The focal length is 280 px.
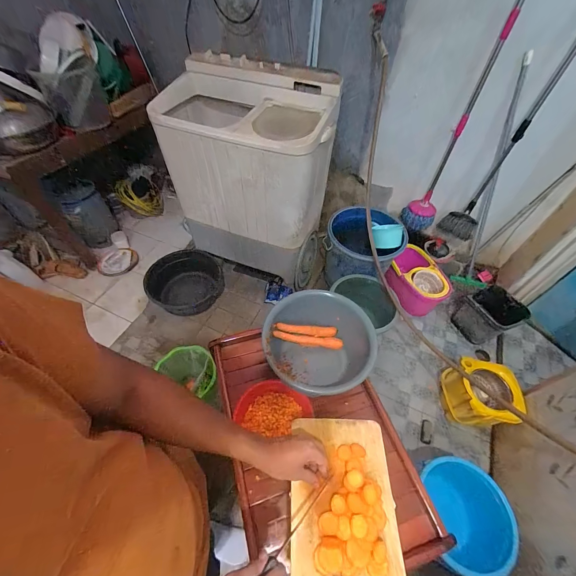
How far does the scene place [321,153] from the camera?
1.18 m

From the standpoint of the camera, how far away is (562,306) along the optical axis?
4.832 feet

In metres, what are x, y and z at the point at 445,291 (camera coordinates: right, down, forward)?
(0.894, 0.021, 1.598)

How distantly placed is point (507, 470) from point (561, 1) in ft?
6.01

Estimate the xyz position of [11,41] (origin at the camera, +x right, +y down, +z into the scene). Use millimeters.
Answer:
(-1099, -978, 1114)

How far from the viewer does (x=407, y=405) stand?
4.525 ft

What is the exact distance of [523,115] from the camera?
1281 millimetres

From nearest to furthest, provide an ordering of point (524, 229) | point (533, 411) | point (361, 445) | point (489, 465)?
point (361, 445) → point (533, 411) → point (489, 465) → point (524, 229)

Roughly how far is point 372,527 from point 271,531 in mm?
275

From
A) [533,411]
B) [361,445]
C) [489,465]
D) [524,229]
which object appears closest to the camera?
[361,445]

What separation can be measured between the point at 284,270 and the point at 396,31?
130.1 centimetres

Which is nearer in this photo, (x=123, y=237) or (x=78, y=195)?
(x=78, y=195)

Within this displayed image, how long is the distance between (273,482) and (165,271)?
4.522 ft

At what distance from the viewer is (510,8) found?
3.763ft

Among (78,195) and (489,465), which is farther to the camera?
(78,195)

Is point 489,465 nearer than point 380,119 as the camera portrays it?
Yes

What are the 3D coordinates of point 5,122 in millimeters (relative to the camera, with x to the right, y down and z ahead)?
(-1105, -649, 1098)

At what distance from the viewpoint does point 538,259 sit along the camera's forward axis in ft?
4.95

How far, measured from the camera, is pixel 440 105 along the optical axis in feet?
5.04

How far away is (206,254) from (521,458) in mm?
1782

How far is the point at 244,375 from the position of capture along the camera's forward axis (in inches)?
33.26

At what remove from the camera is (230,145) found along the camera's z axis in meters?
1.08

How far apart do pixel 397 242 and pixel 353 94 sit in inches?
36.27
